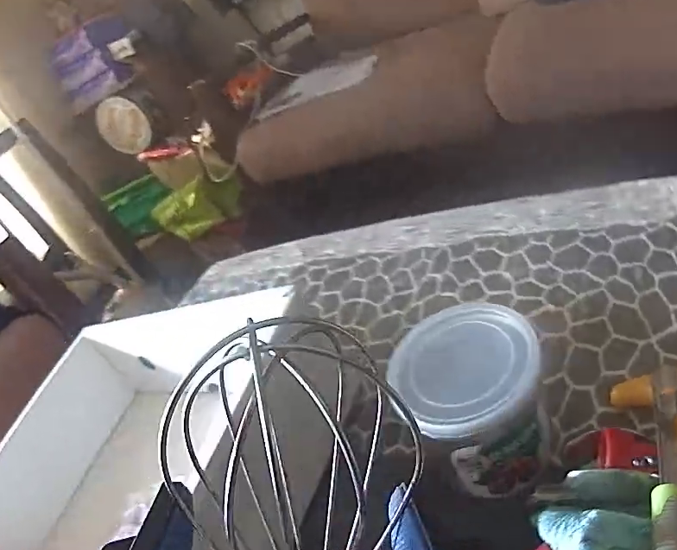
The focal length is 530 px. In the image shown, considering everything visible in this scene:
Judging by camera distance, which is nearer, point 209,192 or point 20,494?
point 20,494

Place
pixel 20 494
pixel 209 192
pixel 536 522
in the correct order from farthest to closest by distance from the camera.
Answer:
pixel 209 192
pixel 20 494
pixel 536 522

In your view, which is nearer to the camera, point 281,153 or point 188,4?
point 281,153

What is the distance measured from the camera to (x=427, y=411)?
26.7cm

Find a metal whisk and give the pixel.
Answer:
(294, 462)

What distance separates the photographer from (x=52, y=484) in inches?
18.02

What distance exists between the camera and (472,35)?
1.107 m

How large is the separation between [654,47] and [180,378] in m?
0.906

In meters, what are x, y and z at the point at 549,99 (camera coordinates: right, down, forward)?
(0.377, -0.321, 0.865)

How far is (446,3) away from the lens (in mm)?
1280

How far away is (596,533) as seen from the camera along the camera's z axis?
0.178 meters

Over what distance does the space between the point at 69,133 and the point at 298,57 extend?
0.925 meters

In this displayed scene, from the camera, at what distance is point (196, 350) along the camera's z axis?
45.3cm

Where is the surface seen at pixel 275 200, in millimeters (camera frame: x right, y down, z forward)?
(-148, -178, 1252)

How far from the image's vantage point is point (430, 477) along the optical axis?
0.329 metres

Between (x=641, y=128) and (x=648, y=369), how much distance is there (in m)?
0.685

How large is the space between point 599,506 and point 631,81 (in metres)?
0.811

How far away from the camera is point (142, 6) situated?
1.596m
